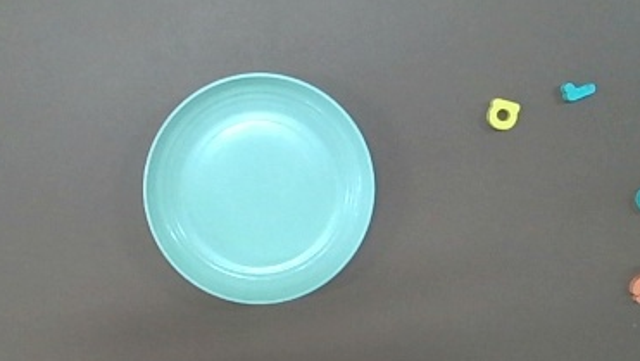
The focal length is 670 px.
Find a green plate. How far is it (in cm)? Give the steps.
Location: (257, 189)
Edge pixels: (258, 73), (258, 303)
Span in pixels = 303 - 73 = 230 px
Real span ≈ 19.7 cm
Depth = focal length * real span / span in pixels = 670 * 19.7 / 230 = 57.4 cm
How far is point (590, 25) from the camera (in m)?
0.568
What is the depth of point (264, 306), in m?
0.611
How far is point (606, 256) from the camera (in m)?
0.599
